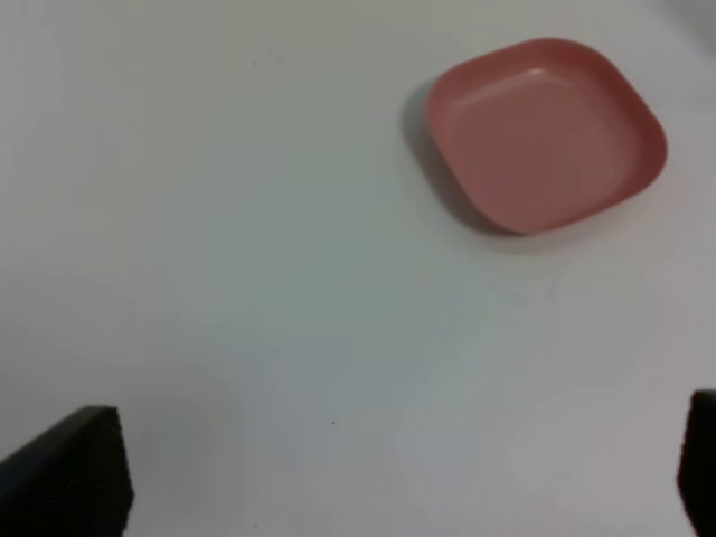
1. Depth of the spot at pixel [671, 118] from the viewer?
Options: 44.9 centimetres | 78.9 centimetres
44.9 centimetres
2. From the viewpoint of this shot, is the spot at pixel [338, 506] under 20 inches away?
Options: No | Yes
Yes
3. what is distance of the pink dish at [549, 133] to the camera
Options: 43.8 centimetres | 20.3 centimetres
43.8 centimetres
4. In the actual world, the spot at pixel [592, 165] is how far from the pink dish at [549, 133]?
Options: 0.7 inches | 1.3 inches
1.3 inches
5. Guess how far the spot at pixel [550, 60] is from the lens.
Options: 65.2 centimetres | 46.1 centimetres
46.1 centimetres
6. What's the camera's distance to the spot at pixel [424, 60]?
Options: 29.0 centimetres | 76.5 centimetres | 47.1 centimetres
47.1 centimetres
